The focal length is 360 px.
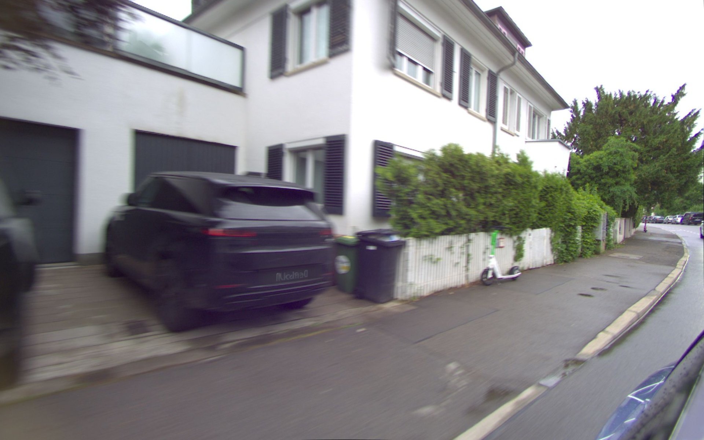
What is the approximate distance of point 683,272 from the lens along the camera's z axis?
957 centimetres

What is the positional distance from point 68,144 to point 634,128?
91.5 feet

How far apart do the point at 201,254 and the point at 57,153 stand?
528cm

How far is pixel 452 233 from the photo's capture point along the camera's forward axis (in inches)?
264

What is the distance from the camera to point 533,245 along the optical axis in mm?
9261

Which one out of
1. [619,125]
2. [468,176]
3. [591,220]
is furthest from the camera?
[619,125]

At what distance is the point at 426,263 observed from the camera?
6213 millimetres

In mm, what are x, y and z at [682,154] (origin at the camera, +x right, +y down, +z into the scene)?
(18239, -3220, 19800)

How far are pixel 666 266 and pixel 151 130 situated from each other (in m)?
13.7

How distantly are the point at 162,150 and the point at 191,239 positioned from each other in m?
5.04

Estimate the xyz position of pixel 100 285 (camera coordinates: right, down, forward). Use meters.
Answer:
(-3.85, 1.05, 5.68)

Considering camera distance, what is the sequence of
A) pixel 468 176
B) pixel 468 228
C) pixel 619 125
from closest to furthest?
1. pixel 468 176
2. pixel 468 228
3. pixel 619 125

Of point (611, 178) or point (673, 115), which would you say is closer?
point (611, 178)

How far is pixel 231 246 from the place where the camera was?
3.64 metres

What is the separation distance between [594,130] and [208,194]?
23843mm

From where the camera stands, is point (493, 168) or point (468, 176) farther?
point (493, 168)

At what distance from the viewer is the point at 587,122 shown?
69.0 feet

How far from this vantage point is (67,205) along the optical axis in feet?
22.9

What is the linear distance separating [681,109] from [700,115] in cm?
242

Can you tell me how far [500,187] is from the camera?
25.0 feet

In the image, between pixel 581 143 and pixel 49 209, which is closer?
pixel 49 209

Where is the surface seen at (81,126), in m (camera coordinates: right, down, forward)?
(-5.00, -1.62, 6.84)

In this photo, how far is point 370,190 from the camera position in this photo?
736cm
